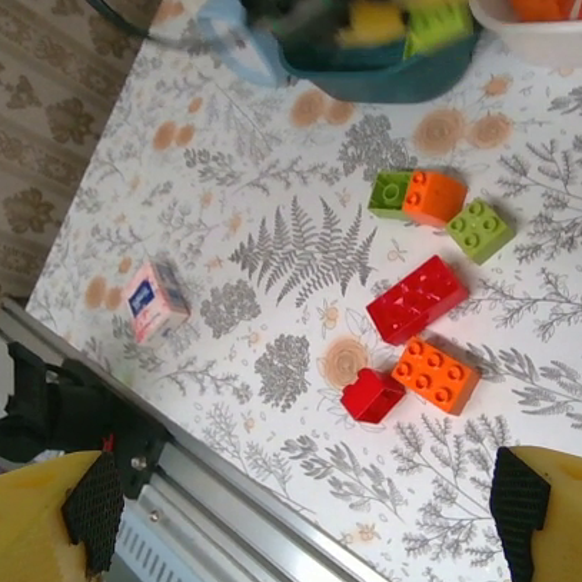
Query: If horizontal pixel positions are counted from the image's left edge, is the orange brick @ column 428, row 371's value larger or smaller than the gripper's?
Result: larger
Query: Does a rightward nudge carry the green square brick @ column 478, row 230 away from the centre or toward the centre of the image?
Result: away from the centre
